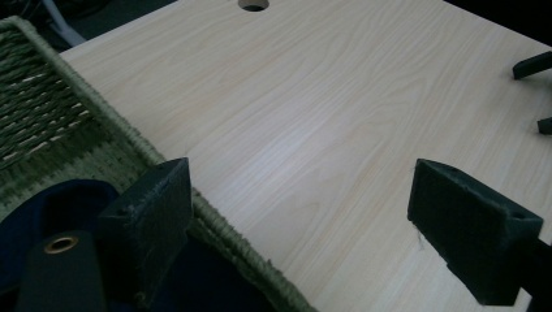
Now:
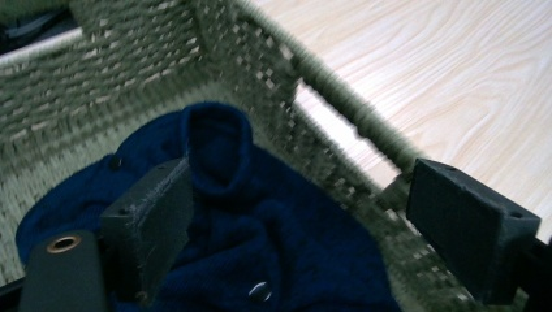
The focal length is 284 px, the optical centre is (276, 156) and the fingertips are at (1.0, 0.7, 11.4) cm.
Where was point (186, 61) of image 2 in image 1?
[77, 124]
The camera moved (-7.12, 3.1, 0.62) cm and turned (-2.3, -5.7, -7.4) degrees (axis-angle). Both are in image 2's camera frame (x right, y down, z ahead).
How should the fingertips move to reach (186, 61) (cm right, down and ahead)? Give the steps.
Same point in image 1: (77, 124)
Lens distortion: small
Corrected for the turn = (77, 124) rotated by (2.3, 5.7, 7.4) degrees = (121, 92)
Parallax in x = 121 - 186 = -65 px
Pixels from centre = 121 - 276 = -155 px
Depth = (focal length * move right - pixels from centre * move ahead) / parallax = (284 * (-7.12) - (-155) * 0.62) / (-65) = (-2022.08 - (-96.1)) / (-65) = -1925.98 / (-65) = 29.6 cm
Right of the camera = (x - centre x) * depth / focal length = (186 - 276) * 29.6 / 284 = -9.4 cm
Down from the camera = (y - centre y) * depth / focal length = (61 - 156) * 29.6 / 284 = -9.9 cm
From the fingertips = (right, down, depth) - fingertips = (-9.4, -9.9, 29.6) - (1.0, 0.7, 11.4) = (-10.4, -10.6, 18.2) cm
Would closing now pinch that exact spot? no
